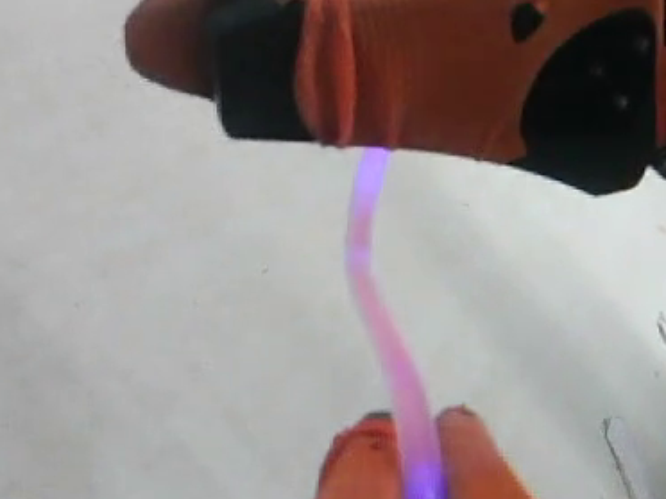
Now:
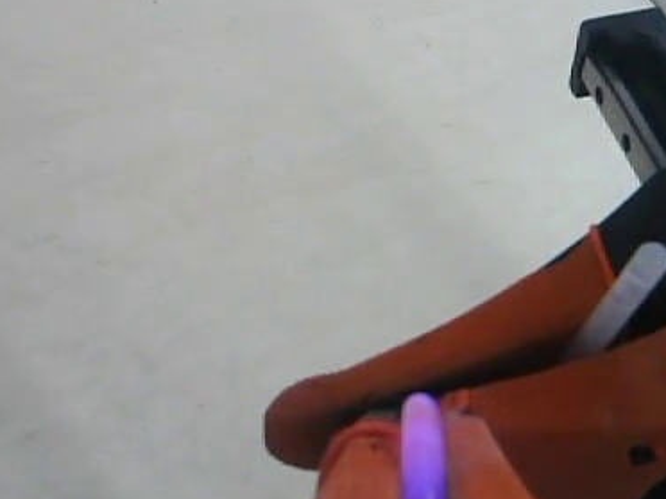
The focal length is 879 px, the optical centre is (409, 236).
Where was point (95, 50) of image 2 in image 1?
out of view
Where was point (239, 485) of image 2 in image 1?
[122, 384]
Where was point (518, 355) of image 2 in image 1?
moved
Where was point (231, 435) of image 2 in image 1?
[112, 334]
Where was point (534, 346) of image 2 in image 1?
moved
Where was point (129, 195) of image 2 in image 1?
out of view
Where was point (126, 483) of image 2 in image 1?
out of view
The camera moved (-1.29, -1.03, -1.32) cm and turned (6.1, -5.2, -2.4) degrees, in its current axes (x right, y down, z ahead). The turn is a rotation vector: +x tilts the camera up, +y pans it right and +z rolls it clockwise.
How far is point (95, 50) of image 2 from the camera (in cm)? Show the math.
Match in image 1: out of view, so can't triangulate
Depth ≈ 40.6 cm
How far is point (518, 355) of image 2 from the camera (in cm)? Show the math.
Match in image 1: it moved, so can't triangulate
Depth ≈ 16.6 cm
